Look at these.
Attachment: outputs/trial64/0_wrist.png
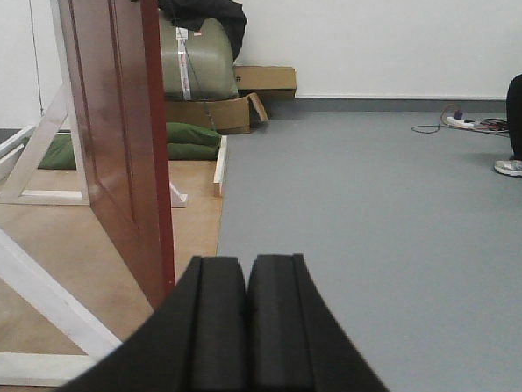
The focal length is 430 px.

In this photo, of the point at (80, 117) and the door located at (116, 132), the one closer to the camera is the door located at (116, 132).
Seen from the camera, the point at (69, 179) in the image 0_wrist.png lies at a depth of 7.3 ft.
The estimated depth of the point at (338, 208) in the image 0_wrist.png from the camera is 6.8 ft.
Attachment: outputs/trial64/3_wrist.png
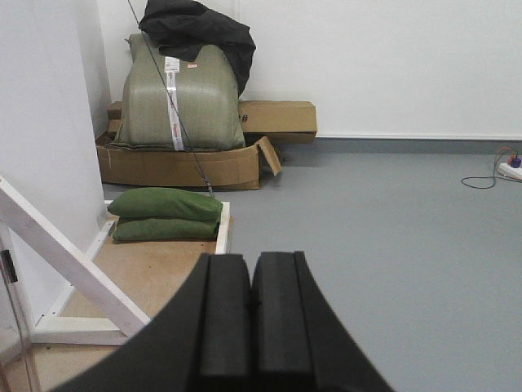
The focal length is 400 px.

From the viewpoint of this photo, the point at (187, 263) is 5.3 ft away.
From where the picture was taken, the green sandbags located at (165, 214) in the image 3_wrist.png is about 5.6 ft away.
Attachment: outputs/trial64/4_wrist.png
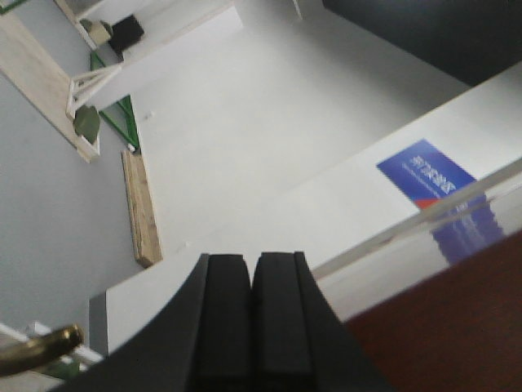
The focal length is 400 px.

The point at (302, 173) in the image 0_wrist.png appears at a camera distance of 7.9 ft.
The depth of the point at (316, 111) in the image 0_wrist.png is 11.5 ft.
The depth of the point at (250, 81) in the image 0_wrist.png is 10.1 ft.
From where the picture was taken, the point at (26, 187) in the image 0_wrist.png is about 7.0 ft away.
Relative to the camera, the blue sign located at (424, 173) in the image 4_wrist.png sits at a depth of 6.9 ft.
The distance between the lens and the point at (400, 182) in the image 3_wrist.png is 7.7 ft.
